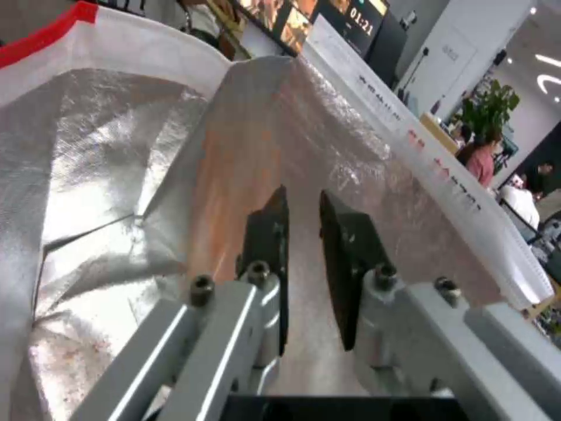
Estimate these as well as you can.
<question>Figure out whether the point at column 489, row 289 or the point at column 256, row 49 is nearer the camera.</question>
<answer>The point at column 489, row 289</answer>
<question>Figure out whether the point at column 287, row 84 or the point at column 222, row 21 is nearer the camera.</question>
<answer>The point at column 287, row 84</answer>
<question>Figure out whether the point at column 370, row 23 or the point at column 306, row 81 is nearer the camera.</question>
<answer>The point at column 306, row 81</answer>
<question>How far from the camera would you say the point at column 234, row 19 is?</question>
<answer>4.6 feet</answer>
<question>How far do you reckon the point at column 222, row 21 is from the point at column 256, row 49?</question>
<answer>0.7 feet</answer>
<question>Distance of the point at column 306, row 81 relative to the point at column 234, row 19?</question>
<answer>4.4 feet</answer>
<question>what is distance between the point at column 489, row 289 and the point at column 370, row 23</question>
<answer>4.6 feet</answer>
